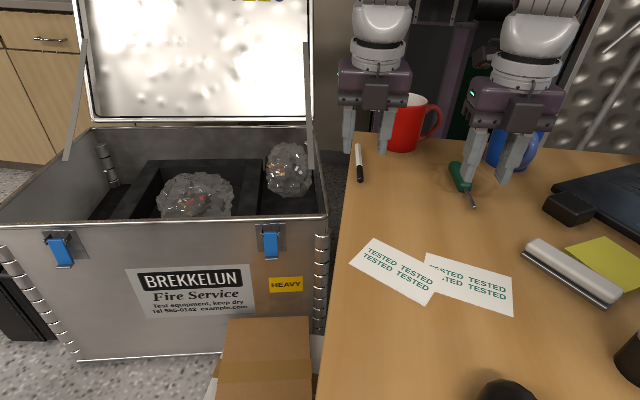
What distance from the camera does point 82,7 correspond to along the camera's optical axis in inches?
42.33

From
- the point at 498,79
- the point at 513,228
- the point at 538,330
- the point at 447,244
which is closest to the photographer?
the point at 538,330

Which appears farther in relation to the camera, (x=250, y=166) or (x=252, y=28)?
(x=252, y=28)

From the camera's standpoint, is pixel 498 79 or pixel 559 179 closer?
pixel 498 79

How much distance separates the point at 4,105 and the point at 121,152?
0.946m

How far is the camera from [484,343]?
1.078ft

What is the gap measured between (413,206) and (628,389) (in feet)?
0.972

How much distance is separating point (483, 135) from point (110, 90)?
121.9 centimetres

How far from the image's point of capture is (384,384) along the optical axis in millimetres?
294

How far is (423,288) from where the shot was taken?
380 millimetres

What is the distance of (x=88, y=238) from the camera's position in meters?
0.750

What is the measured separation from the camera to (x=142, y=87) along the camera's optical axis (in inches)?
45.60

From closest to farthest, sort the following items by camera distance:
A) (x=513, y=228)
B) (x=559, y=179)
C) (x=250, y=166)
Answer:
(x=513, y=228), (x=559, y=179), (x=250, y=166)

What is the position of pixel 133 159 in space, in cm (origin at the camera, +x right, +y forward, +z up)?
(-66.6, 119.2, 14.5)

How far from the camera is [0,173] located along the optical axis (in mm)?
1876

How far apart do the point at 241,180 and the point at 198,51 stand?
485 mm

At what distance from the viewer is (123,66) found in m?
1.139

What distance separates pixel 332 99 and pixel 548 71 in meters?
1.559

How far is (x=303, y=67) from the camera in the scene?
3.908 ft

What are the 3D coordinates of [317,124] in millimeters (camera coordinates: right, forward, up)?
(-15, 1944, 440)

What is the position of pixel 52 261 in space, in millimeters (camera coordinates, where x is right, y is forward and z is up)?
(-626, 780, -144)

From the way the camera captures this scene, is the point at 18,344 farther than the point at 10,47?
No

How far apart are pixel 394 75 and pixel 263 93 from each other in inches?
33.69
